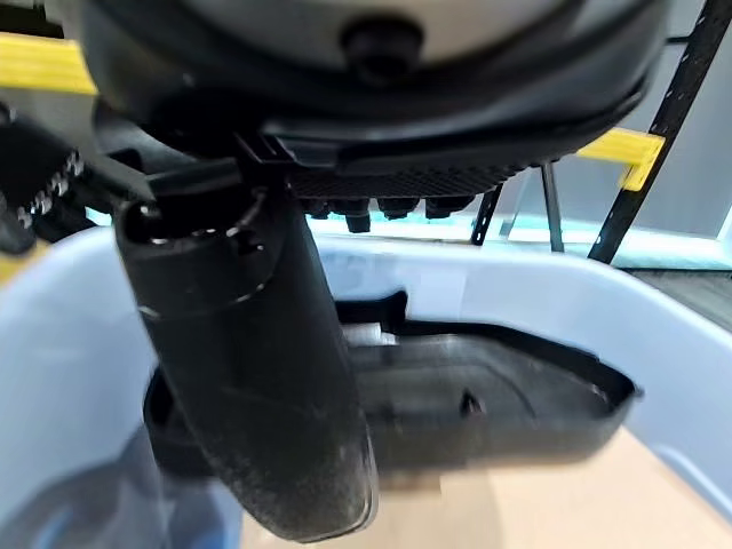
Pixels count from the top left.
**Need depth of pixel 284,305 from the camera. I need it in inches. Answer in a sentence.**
The estimated depth of pixel 284,305 from the camera is 2.4 in.

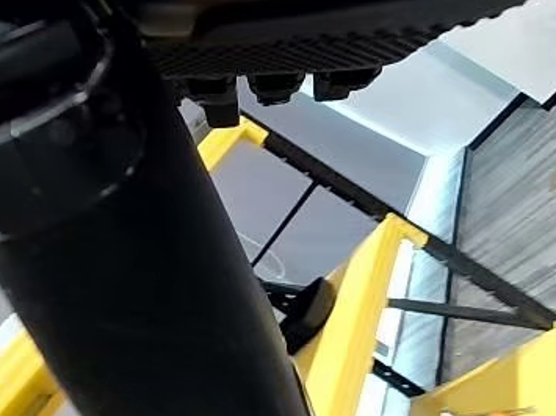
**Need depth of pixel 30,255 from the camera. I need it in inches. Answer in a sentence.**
The estimated depth of pixel 30,255 from the camera is 2.3 in.

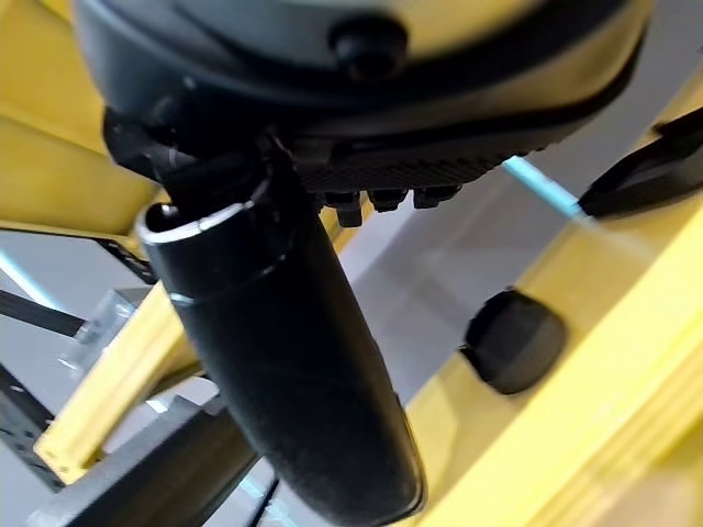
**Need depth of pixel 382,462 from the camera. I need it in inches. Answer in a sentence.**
The estimated depth of pixel 382,462 from the camera is 3.1 in.

